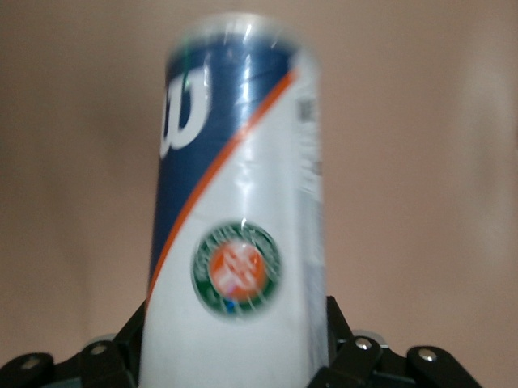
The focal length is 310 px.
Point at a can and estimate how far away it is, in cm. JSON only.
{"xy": [236, 319], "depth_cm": 9.8}
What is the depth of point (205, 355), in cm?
9.6
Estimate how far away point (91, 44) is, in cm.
27.9
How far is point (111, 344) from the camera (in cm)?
11.4
